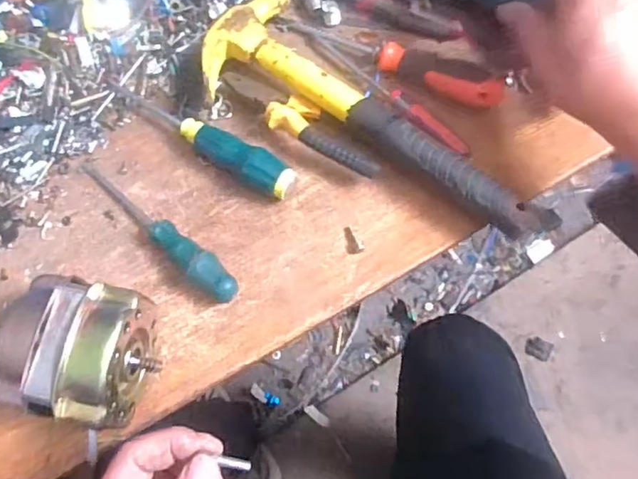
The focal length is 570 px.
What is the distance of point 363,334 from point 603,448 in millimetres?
423

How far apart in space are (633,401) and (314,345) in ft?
1.778

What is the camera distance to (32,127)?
0.479 m

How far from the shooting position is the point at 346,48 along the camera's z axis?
50.6 cm

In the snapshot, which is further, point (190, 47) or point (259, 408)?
point (259, 408)

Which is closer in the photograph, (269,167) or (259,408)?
(269,167)

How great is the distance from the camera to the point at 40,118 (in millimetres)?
481

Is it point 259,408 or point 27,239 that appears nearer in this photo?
point 27,239

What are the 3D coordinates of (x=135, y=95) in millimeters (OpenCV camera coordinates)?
(-168, -131, 492)

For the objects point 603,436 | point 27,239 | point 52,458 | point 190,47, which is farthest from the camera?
point 603,436

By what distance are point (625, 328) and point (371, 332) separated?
1.488 ft

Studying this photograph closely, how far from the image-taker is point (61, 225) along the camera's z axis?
1.479 ft

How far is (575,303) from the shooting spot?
1150mm

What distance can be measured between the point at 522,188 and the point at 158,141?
0.302 metres

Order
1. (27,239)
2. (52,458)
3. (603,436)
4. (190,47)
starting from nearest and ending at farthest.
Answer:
(52,458)
(27,239)
(190,47)
(603,436)

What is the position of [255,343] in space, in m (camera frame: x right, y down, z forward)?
(-0.048, 0.075, 0.421)

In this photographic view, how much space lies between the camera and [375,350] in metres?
1.131

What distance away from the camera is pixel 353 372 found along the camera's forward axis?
111.2 cm

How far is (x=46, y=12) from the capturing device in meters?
0.519

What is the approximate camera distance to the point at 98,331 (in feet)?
1.110

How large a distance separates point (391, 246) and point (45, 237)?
0.280m

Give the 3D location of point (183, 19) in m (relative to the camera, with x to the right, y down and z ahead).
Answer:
(-0.130, -0.210, 0.515)

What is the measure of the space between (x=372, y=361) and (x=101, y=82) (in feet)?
2.590
